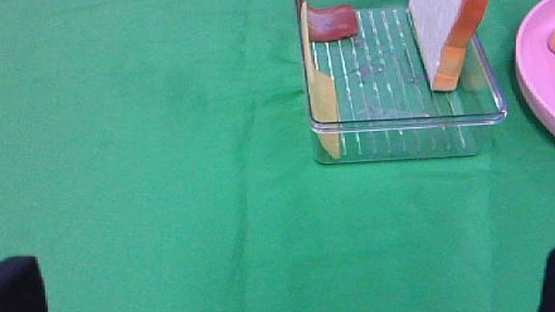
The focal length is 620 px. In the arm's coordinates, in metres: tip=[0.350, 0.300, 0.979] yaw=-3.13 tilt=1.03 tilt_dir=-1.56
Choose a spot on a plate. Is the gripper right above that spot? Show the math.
Plate: pixel (546, 105)
Where the gripper would land: below the image
Gap right in the image ≈ 0.186 m
Gap up in the image ≈ 0.240 m
Image right, in the arm's axes = (cos(yaw), sin(yaw)) = (cos(-3.13), sin(-3.13)) = (-1.000, -0.012)
Image up, in the arm's axes = (-sin(yaw), cos(yaw)) = (0.012, -1.000)
Move = gap right × image right + gap up × image up = 0.186 × (-1.000, -0.012) + 0.240 × (0.012, -1.000) = (-0.183, -0.242) m
New position = tip + move = (0.350, 0.300) + (-0.183, -0.242) = (0.167, 0.058) m
Distance to move = √((-0.183)² + (-0.242)²) = 0.303 m
Lined up (within 0.02 m)? 0.303 ≥ 0.02, so no
